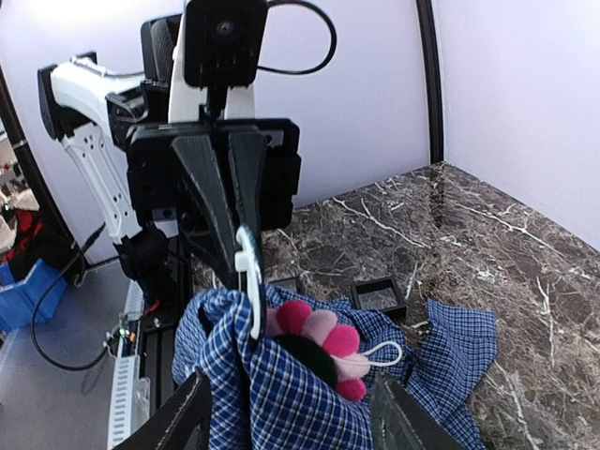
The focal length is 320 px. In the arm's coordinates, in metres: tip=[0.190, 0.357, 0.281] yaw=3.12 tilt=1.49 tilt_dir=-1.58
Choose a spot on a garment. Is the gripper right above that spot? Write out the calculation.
Garment: pixel (272, 403)
Where the gripper would land: (303, 419)
Error right in the picture ~ -0.010 m
Error up in the picture ~ 0.004 m
Picture right, in the arm's axes = (cos(yaw), sin(yaw)) = (cos(3.12), sin(3.12)) = (-1.000, 0.022)
Picture up, in the arm's axes = (-sin(yaw), cos(yaw)) = (-0.022, -1.000)
Move = error right * picture right + error up * picture up = -0.010 * (-1.000, 0.022) + 0.004 * (-0.022, -1.000) = (0.010, -0.004) m
Target = tip + move = (0.190, 0.357) + (0.010, -0.004) = (0.200, 0.353) m
Distance to move = sqrt(0.010**2 + (-0.004)**2) = 0.011 m
Lined up (within 0.02 m)? 0.011 < 0.02, so yes
